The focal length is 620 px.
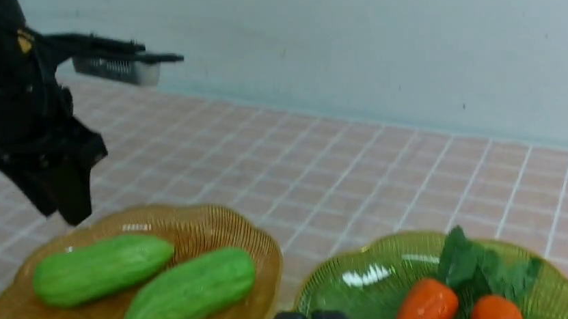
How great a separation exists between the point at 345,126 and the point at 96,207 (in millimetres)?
356

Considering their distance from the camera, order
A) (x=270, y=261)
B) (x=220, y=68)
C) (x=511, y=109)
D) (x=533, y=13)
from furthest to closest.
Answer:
1. (x=220, y=68)
2. (x=511, y=109)
3. (x=533, y=13)
4. (x=270, y=261)

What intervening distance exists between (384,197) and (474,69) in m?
0.211

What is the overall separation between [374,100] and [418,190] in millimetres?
194

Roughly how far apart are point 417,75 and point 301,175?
208 mm

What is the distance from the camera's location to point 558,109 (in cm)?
76.1

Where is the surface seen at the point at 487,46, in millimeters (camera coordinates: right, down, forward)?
(247, -137, 761)

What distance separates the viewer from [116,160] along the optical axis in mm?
824

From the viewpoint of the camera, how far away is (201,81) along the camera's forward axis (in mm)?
982

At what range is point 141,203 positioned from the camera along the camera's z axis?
725mm

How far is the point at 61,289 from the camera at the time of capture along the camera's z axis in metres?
0.538

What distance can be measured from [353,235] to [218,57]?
415mm

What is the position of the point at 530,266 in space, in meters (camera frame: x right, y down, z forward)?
(0.212, 0.093, 0.530)

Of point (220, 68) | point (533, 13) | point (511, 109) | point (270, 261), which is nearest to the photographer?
point (270, 261)

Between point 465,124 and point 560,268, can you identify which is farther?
point 465,124

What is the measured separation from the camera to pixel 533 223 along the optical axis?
650 mm

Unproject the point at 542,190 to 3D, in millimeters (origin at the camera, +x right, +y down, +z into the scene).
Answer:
(294, 35, 705)

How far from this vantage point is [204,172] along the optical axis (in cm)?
77.9

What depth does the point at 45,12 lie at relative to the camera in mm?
1058

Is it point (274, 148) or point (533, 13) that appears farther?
point (274, 148)

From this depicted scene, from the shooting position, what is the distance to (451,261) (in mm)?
542

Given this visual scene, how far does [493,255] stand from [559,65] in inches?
12.25

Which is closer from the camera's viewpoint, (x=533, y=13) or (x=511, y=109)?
(x=533, y=13)
